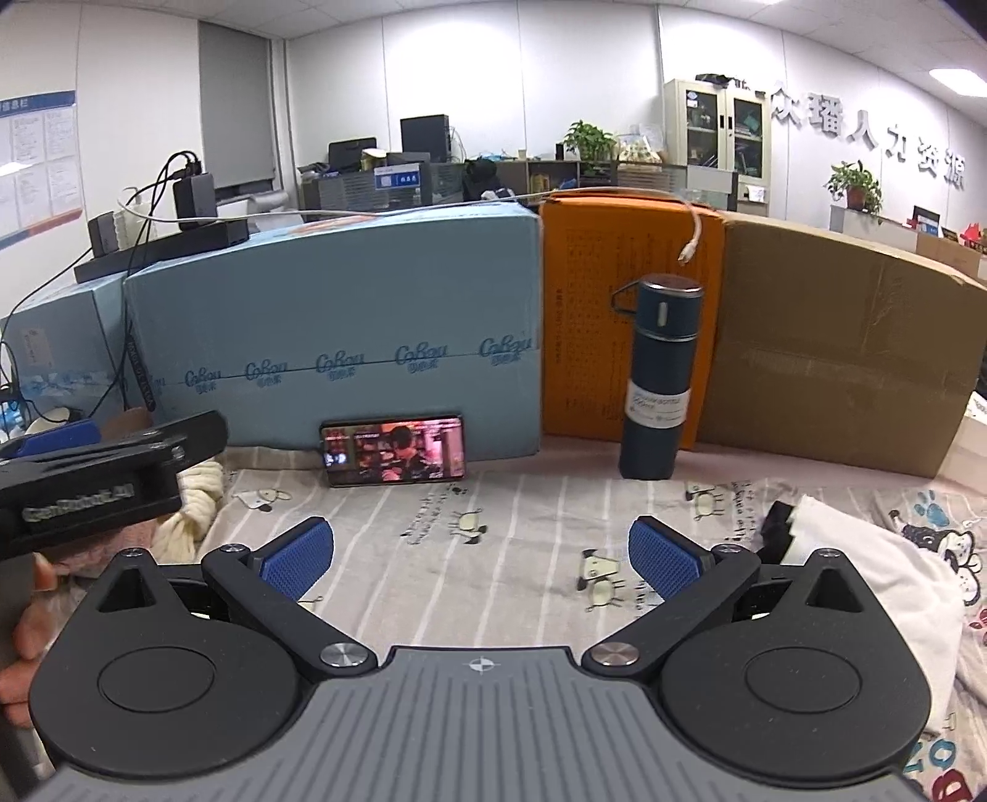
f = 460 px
Along the camera's viewing axis, the blue box at (x=412, y=313) is 44 centimetres out.
Along the camera's viewing axis, the orange board is 45 centimetres out.
Along the camera's viewing axis, the phone is 49 centimetres out.
The width of the phone is 7 centimetres.
The object referred to as the phone is roughly 16 centimetres long.
